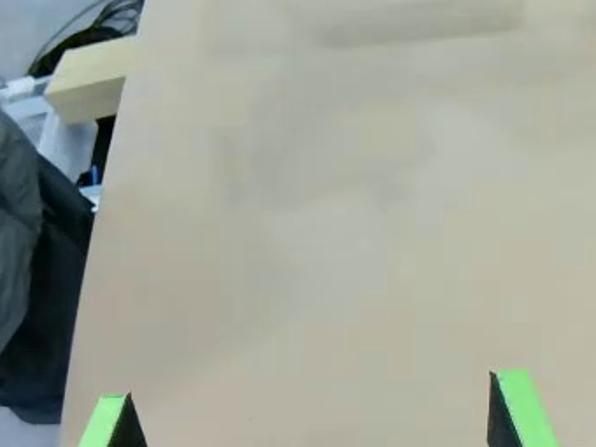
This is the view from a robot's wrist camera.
Between point (114,65) and point (354,51), the one more in the foreground is point (354,51).
Comparing point (272,58) and point (46,32), the more distant object is point (46,32).
Of point (407,51) and point (461,234), the one with the larger depth is point (407,51).
Relative to the camera, point (397,25) sits at a depth of 60.6 cm.
